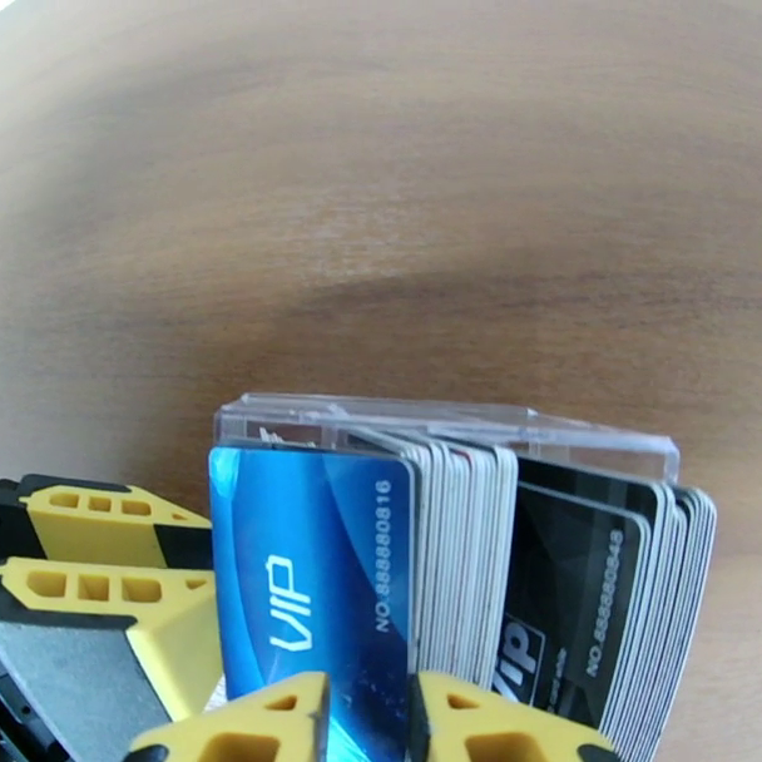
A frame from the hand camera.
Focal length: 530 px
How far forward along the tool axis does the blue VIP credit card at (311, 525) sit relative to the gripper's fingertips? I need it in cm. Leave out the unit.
1.3
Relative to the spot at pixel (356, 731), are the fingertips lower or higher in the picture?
higher
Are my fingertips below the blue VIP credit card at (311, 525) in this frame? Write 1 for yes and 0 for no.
1
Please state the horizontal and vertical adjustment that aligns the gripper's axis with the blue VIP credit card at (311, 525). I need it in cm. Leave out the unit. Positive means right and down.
(-1.6, -2.6)
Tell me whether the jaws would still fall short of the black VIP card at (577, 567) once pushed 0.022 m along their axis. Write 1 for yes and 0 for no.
0
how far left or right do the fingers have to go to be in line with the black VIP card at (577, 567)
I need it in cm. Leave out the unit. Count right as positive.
3.3
